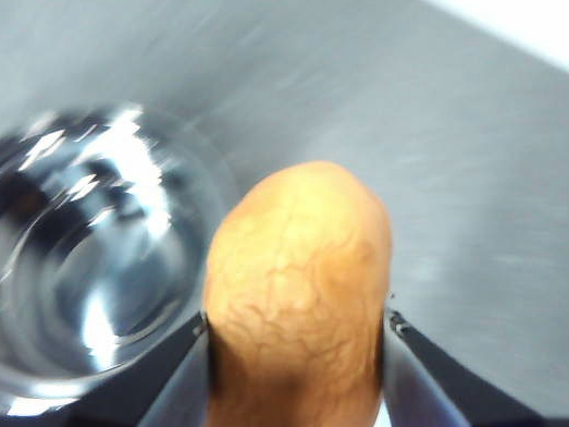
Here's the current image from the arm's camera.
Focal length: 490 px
Depth of the oval orange-brown potato seen at x=298, y=317 from the viewer? Answer in cm. Roughly is fine. Say it as you would aloud. Write None for anything that's not in the picture.
Answer: eleven centimetres
